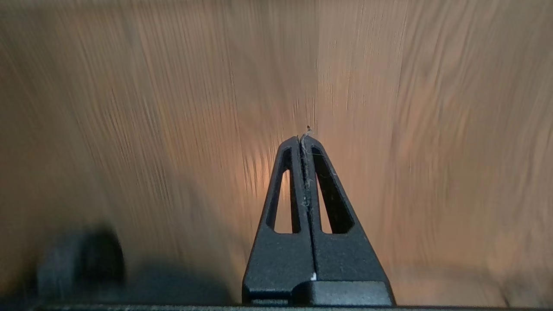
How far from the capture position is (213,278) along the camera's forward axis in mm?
569

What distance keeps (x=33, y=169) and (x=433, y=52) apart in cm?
65.4

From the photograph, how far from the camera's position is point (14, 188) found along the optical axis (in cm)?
47.5

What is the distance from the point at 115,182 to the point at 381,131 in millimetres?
453

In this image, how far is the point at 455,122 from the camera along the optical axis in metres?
0.441

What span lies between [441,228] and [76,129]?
663 mm

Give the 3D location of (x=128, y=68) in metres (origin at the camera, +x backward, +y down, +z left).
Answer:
(-0.394, -0.127, 0.212)

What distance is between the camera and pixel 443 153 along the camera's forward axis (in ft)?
1.522

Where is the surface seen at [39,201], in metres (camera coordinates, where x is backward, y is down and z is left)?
(-0.488, 0.077, 0.418)

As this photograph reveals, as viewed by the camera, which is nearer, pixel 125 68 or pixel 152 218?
pixel 125 68

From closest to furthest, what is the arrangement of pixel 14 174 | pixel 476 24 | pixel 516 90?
1. pixel 476 24
2. pixel 516 90
3. pixel 14 174

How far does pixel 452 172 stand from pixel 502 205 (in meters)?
0.140

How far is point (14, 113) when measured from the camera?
16.46 inches

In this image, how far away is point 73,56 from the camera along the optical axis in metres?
0.384

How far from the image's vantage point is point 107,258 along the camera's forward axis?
470mm

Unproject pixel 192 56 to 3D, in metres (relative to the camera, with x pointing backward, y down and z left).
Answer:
(-0.389, -0.143, 0.119)

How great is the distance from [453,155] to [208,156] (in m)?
0.412

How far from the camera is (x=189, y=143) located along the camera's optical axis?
17.60 inches

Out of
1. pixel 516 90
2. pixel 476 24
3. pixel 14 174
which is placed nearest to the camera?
pixel 476 24

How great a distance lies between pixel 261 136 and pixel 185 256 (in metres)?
0.299

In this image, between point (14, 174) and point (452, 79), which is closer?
point (452, 79)

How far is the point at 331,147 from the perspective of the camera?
0.454 m
